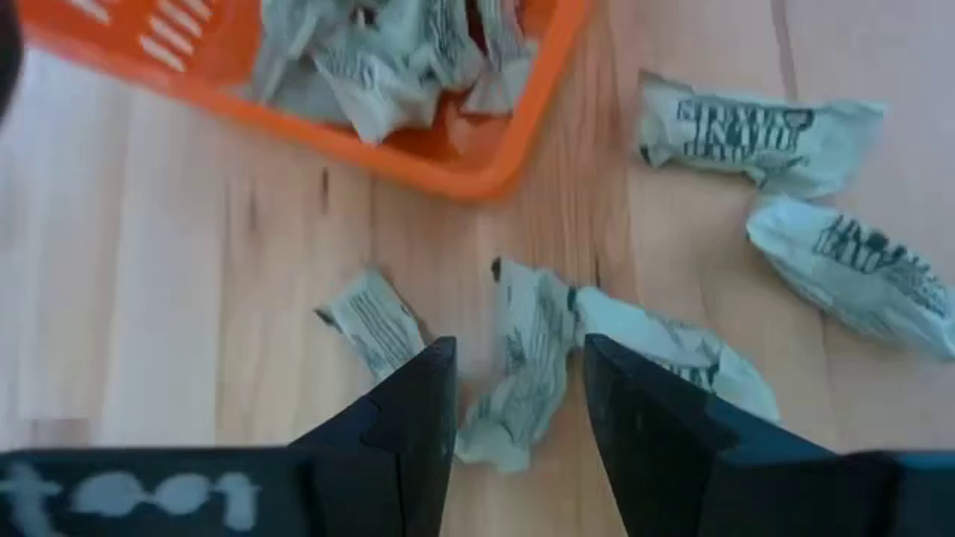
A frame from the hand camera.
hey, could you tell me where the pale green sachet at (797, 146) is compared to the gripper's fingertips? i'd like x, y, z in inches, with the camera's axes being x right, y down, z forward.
(2.8, -2.0, 0.5)

